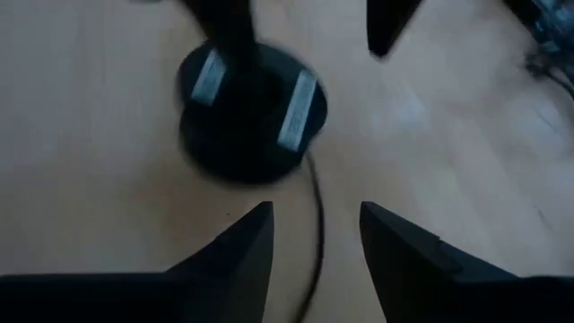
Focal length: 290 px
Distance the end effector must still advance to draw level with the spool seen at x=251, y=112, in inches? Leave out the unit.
1.5
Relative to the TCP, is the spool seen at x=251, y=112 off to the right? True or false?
false
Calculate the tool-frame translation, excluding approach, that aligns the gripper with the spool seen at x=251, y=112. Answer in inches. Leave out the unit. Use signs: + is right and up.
(-1.1, 1.2)
